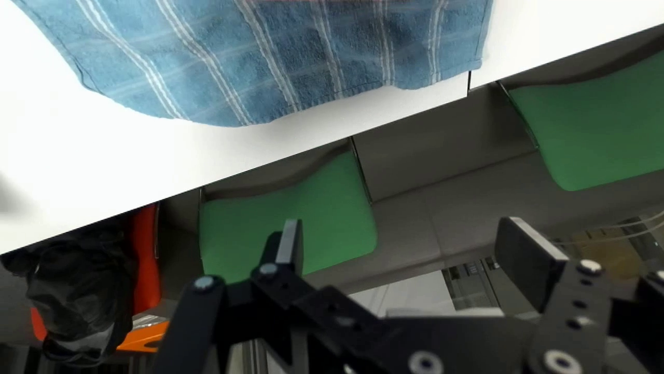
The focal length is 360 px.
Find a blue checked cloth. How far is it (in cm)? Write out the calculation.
Pixel: (222, 63)
Opposite edges: (69, 63), (480, 63)
Span in the image = 480 - 69 = 411 px
Physical span ~ 42.2 cm
Distance from the camera = focal length * physical span / span in the image = 360 * 42.2 / 411 = 37.0 cm
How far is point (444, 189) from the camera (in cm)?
137.3
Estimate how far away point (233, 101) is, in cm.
39.1
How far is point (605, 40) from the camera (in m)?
0.431
